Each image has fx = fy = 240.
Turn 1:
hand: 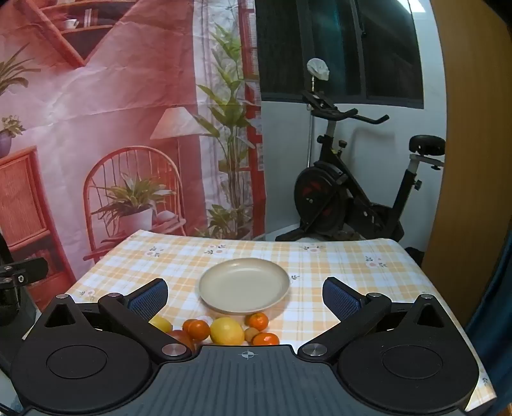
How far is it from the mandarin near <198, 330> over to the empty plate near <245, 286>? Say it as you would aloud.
nineteen centimetres

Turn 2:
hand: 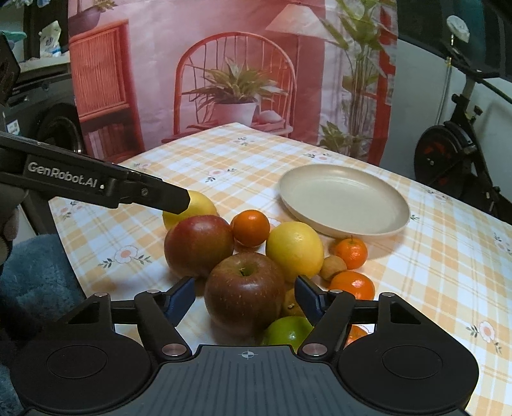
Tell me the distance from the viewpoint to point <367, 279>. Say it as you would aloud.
nineteen centimetres

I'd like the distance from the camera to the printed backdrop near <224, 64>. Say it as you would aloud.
sixty-three centimetres

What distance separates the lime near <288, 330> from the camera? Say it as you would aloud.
twelve centimetres

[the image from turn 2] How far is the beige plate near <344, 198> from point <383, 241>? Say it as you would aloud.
ten centimetres

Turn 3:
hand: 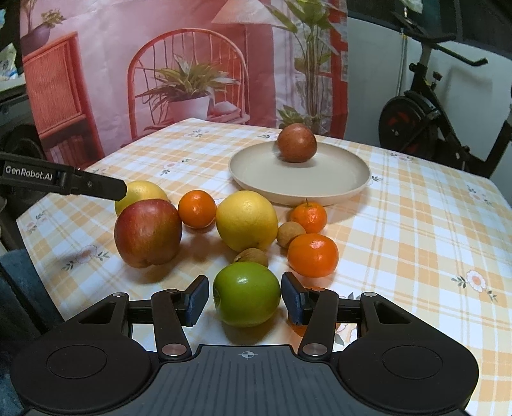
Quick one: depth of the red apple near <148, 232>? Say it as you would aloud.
nineteen centimetres

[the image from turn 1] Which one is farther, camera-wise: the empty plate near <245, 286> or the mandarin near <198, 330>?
the empty plate

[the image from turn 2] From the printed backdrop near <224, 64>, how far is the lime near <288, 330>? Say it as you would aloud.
seventy-six centimetres

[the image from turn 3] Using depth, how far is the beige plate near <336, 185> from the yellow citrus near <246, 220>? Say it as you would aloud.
seventeen centimetres

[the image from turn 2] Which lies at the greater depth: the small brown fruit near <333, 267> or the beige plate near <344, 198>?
the beige plate

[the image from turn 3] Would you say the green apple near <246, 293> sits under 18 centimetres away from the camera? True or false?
true

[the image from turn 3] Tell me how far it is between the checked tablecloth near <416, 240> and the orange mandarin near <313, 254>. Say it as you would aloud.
fourteen centimetres

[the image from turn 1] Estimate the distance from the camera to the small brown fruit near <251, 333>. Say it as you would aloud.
thirty-eight centimetres

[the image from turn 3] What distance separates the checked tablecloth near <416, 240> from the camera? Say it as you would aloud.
twenty-one centimetres

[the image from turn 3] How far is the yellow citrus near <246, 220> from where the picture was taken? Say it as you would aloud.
twenty centimetres

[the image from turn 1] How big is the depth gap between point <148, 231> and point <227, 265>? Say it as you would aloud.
twenty-six centimetres

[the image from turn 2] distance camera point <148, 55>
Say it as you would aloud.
fifty-five centimetres

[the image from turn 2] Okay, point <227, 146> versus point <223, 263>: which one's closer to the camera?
point <223, 263>

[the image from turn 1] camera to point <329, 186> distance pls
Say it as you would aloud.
one hundred forty-three centimetres

